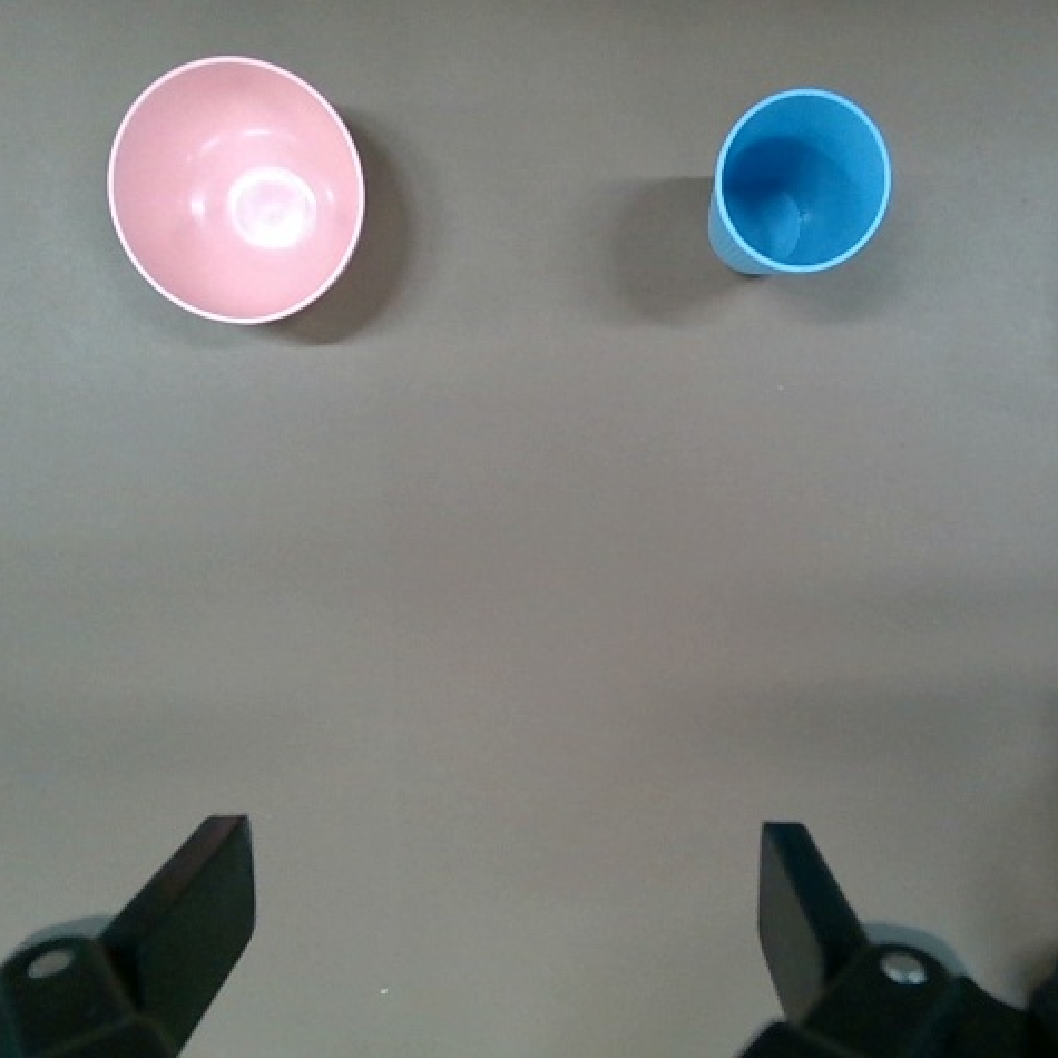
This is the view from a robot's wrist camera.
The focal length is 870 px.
Is the pink bowl at x=237, y=172 broader than 100mm?
yes
Does the pink bowl at x=237, y=172 appear to the left or to the right of the blue cup in the frame?
left
